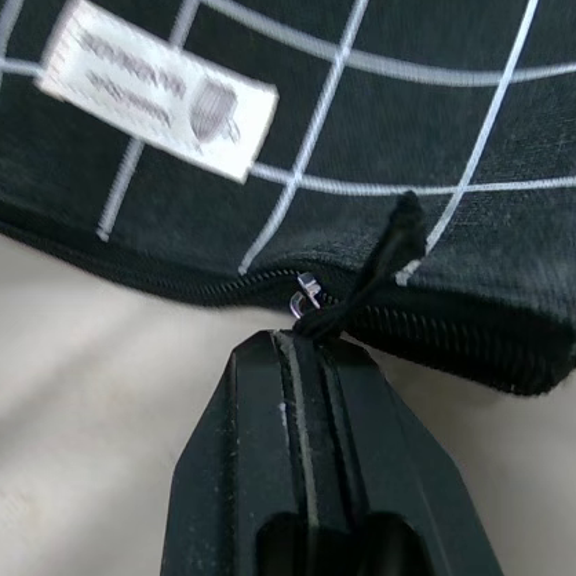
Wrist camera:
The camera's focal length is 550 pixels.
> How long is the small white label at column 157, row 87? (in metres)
0.052m
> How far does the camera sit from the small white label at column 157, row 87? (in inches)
4.8in
